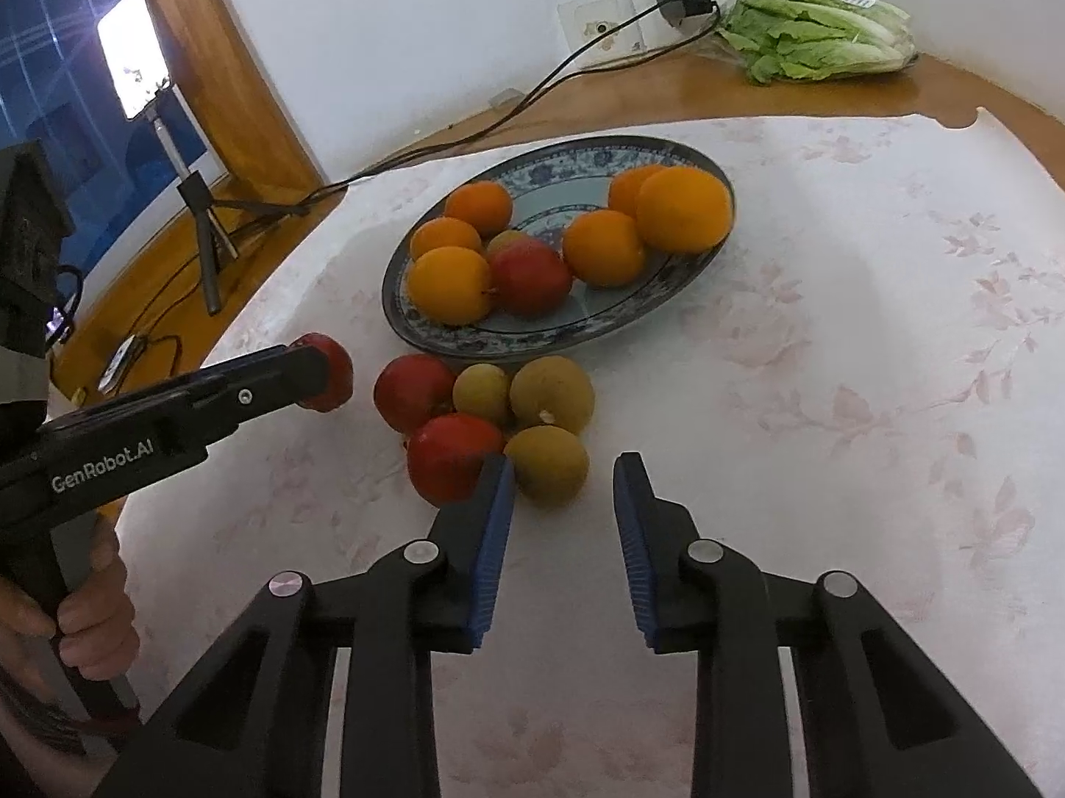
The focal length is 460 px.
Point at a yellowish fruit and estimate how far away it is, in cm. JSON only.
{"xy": [448, 283], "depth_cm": 18.0}
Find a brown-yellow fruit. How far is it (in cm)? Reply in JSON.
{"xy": [550, 461], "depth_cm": 12.6}
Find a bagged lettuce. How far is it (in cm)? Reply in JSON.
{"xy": [783, 34], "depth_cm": 30.7}
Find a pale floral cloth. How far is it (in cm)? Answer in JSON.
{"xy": [902, 385], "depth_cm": 12.2}
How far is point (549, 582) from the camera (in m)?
0.121
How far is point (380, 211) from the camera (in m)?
0.343
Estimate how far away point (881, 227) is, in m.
0.169
